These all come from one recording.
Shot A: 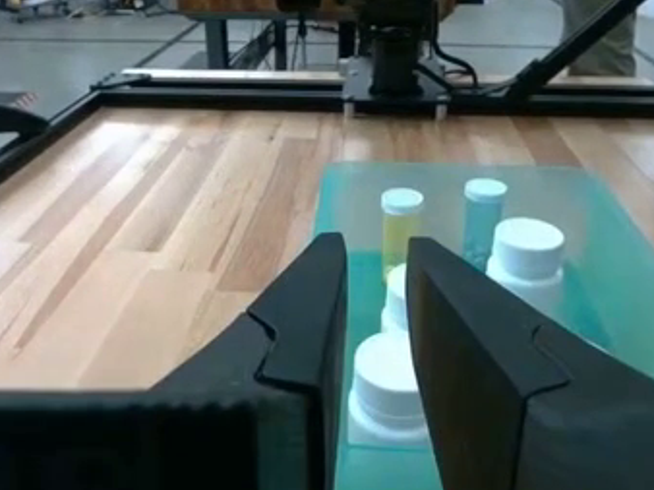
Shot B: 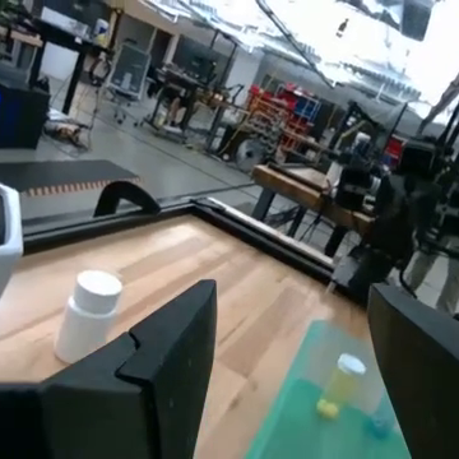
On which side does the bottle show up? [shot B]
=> right
